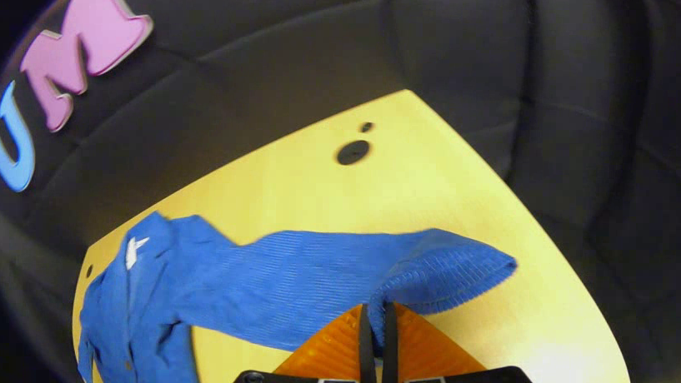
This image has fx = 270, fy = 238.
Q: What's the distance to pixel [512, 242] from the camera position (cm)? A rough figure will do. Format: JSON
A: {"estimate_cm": 20}
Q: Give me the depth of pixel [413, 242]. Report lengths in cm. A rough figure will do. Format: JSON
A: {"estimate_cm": 23}
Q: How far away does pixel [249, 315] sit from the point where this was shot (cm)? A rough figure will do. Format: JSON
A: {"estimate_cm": 24}
